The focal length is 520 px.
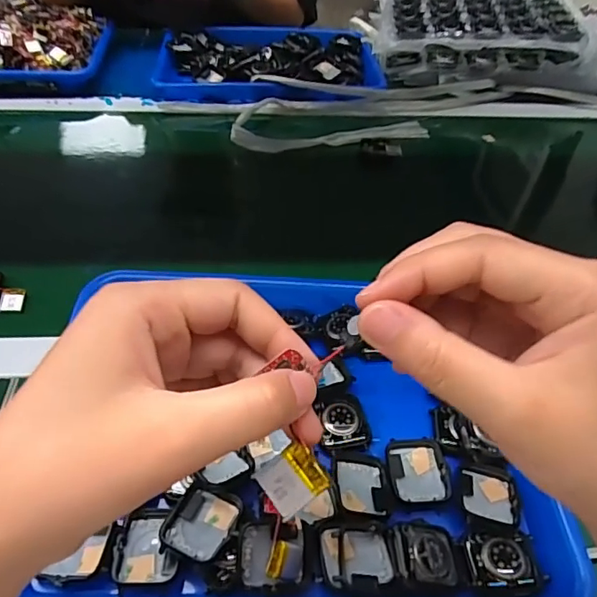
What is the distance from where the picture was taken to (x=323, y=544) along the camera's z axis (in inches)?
11.54

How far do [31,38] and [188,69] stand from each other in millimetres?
217

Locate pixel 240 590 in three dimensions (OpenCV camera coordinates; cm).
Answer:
(-3.1, 15.7, 28.2)

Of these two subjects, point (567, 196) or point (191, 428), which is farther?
point (567, 196)

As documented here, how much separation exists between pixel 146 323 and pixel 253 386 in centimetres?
3.8

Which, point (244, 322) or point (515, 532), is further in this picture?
point (515, 532)

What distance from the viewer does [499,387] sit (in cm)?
15.9

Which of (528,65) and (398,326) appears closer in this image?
(398,326)

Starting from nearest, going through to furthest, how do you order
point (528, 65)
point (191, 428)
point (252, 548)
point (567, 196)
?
point (191, 428) < point (252, 548) < point (528, 65) < point (567, 196)

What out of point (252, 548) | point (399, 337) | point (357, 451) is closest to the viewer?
point (399, 337)

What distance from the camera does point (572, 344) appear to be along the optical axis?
16.3cm

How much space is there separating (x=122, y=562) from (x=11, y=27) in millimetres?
754

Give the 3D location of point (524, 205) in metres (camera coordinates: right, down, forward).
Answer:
(0.767, -0.316, 1.782)

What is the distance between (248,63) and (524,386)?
69.2 cm

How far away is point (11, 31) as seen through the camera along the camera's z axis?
2.393 ft

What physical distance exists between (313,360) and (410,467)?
19.4 centimetres

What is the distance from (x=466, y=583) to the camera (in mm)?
292

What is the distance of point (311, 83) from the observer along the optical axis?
71.2 centimetres

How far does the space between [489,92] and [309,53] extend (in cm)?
26.7

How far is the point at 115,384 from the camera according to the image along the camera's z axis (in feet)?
0.47

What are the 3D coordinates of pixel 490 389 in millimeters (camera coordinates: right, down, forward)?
(58, 28, 159)

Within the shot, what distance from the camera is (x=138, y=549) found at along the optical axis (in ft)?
0.97

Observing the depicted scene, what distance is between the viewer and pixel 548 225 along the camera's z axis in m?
1.74
